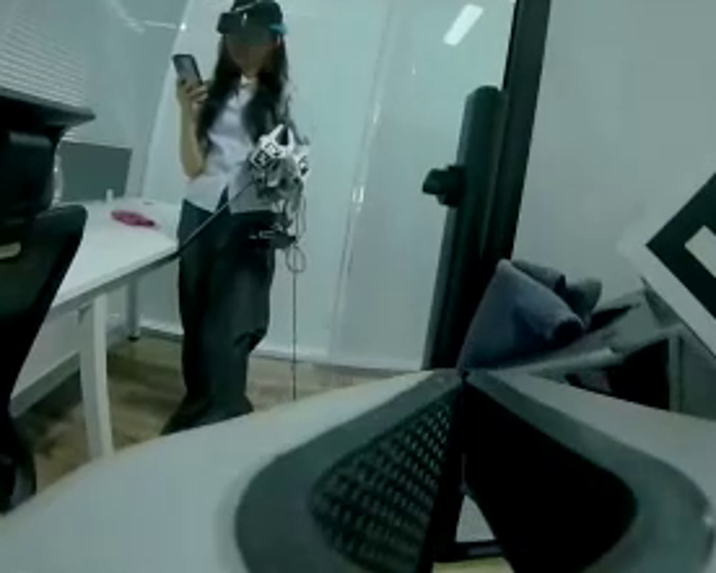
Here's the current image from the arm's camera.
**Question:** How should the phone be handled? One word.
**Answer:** Carefully

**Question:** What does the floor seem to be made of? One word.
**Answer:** Wood

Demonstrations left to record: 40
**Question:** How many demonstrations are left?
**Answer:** There are 40 demonstrations left to record.

**Question:** Under 0.3 meters from the camera, the surface at 592,242? True or false?
**Answer:** true

**Question:** Which is the more faraway one, the cloth at 522,299 or the surface at 491,239?
**Answer:** The surface at 491,239, it's more distant.

**Question:** camera to the surface at 286,195 distance pls
Round it.
**Answer:** Estimated at 1.3 meters.

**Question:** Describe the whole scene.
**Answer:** A person with long dark hair stands in an office-like room, holding up a phone and a device with black-and-white markers and dangling cables. A white table and a dark chair are on the left, and a bundle of grey-blue fabric sits on the right. The dark, partly textured tips of a gripper fill the foreground.

